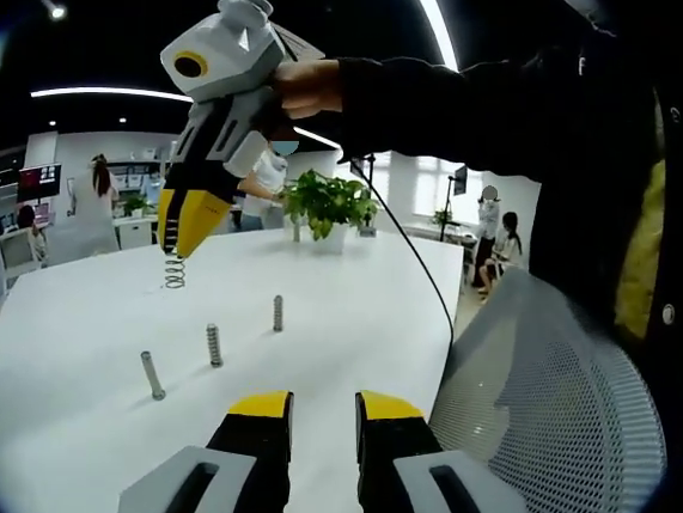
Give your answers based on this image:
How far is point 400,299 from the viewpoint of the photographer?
574 millimetres

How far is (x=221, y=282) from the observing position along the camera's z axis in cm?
56.5

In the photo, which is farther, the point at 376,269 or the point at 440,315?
the point at 376,269

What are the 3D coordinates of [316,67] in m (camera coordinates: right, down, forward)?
(-0.019, -0.165, 0.174)

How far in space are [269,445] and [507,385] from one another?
252mm

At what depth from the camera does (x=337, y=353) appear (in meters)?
0.34

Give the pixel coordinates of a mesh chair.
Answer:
(563, 421)

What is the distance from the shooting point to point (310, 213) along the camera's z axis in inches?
36.53

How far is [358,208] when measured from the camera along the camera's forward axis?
0.94 meters

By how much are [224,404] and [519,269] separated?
0.42 m

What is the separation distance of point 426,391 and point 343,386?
0.10 metres

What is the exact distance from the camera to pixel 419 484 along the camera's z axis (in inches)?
1.55

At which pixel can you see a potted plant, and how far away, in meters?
(329, 200), 0.917 meters

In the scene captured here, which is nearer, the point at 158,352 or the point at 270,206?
the point at 158,352

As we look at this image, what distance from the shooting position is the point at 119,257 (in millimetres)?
686

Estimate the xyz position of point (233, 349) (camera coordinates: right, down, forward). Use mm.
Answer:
(-148, 127, 309)

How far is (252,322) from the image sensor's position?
397mm

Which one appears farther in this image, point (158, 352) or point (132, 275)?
point (132, 275)

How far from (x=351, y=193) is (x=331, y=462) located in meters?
0.86
